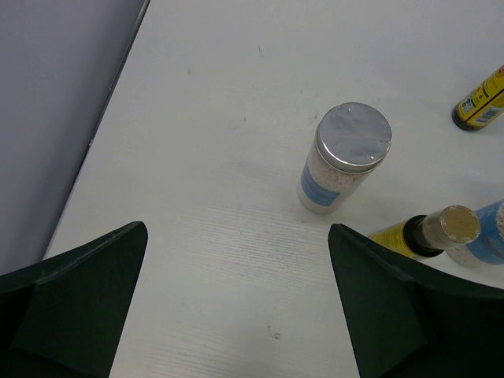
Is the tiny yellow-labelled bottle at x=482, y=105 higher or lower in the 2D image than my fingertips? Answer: Higher
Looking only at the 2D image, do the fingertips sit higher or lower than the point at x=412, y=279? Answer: Higher
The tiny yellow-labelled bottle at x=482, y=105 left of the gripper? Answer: No
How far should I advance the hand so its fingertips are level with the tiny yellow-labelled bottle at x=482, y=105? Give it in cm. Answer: 22.3 cm
